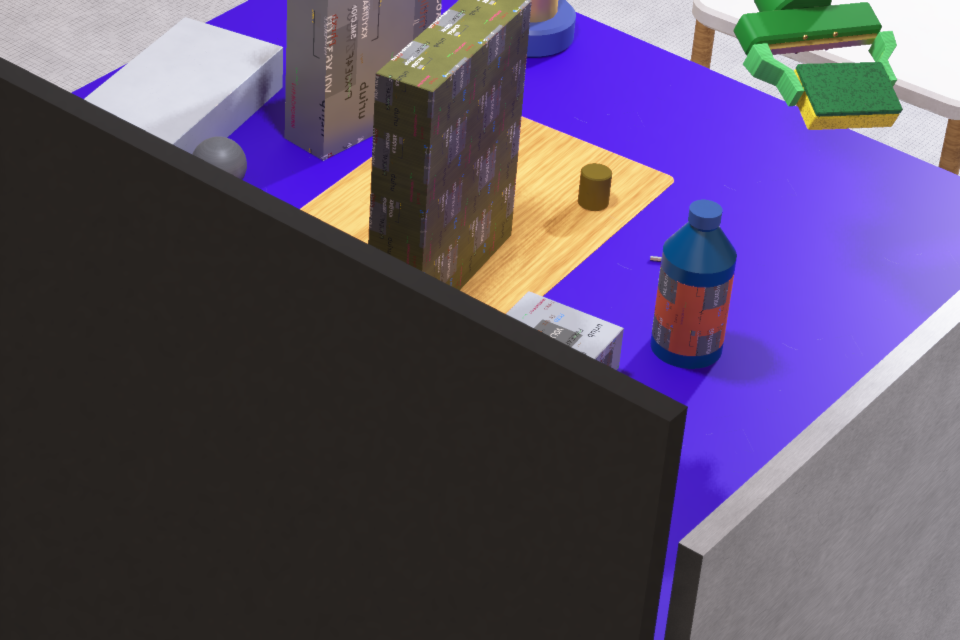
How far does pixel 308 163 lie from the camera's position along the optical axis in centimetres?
249.4

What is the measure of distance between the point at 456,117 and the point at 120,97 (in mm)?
461

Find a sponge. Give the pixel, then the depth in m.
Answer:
[846, 96], 2.228 m

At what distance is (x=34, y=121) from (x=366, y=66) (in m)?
0.777

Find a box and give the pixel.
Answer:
[450, 140]

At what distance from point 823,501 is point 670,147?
33.88 inches

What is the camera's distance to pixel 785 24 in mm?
2260

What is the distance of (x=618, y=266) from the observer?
7.811 feet

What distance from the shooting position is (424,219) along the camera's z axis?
218.9 cm

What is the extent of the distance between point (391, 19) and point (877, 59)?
50.6 cm

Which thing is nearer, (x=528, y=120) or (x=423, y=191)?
(x=423, y=191)

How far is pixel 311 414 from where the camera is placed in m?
1.692

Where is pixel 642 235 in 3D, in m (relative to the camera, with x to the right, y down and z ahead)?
(0.163, -0.085, 2.427)

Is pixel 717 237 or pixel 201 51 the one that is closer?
pixel 717 237

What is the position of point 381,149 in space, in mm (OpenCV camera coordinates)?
(-89, -153, 2170)

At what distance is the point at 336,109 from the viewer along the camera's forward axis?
8.125 ft

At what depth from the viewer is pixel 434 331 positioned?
1571mm

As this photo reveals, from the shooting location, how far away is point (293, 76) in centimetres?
247.5

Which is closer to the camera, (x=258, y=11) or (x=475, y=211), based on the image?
(x=475, y=211)
